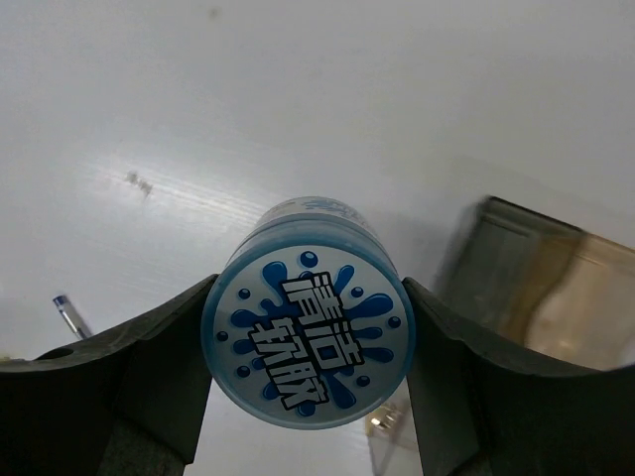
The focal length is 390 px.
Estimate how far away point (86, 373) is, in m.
0.064
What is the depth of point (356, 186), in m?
0.355
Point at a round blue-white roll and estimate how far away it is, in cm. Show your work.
Pixel: (308, 327)
Endpoints: (232, 256), (396, 387)
Size in pixels = √((396 − 232)² + (387 − 256)²) = 210 px
Actual size ≈ 6.6 cm
Depth = focal length × actual size / size in pixels = 390 × 6.6 / 210 = 12.3 cm
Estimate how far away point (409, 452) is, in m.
0.365
